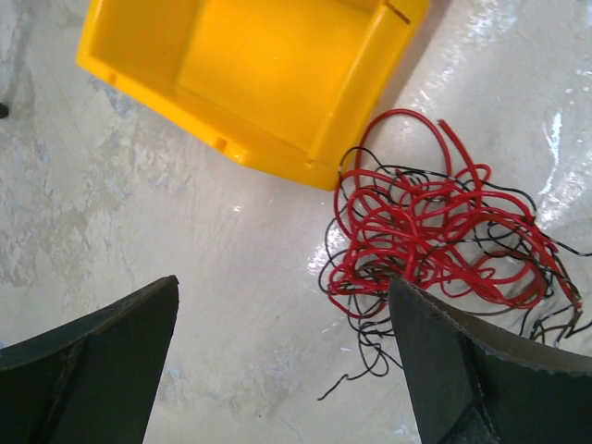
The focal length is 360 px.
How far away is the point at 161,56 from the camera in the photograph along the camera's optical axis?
266 mm

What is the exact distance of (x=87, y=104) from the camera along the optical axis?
335 millimetres

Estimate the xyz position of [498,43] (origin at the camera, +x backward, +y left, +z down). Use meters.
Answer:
(-0.207, -0.114, -0.106)

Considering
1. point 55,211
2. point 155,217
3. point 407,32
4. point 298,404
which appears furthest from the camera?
point 55,211

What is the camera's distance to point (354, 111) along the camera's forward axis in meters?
0.207

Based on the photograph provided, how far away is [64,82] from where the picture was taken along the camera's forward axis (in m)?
0.343

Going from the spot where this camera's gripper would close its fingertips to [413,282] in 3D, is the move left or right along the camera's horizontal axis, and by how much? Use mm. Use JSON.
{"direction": "right", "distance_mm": 65}

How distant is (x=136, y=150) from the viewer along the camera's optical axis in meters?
0.320

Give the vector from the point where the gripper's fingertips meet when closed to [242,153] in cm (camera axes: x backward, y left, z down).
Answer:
(-4.3, 2.3, -6.2)

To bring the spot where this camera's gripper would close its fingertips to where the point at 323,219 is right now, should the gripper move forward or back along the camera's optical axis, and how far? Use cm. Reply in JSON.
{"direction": "forward", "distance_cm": 11.3}

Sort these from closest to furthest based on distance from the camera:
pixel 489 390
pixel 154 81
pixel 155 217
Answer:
pixel 489 390
pixel 154 81
pixel 155 217

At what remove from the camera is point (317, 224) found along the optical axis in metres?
0.264

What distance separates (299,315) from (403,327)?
0.159 m

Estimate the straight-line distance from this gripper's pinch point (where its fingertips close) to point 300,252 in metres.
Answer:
0.124

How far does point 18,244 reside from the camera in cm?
40.1

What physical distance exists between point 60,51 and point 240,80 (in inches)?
8.03

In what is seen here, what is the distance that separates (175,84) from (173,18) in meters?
0.047

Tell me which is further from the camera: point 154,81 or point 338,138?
point 154,81

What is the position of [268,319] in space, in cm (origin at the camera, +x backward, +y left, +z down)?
(-29.0, 2.7, 7.6)

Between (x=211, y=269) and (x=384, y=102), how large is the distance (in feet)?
0.621

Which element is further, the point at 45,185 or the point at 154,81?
the point at 45,185

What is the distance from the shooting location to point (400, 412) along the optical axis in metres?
0.258

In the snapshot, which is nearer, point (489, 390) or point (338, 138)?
point (489, 390)

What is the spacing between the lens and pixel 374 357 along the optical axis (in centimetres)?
26.0

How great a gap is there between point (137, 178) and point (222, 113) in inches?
4.75

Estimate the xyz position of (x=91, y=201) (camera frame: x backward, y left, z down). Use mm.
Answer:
(-349, 206, -23)

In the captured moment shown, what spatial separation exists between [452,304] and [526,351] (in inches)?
6.69
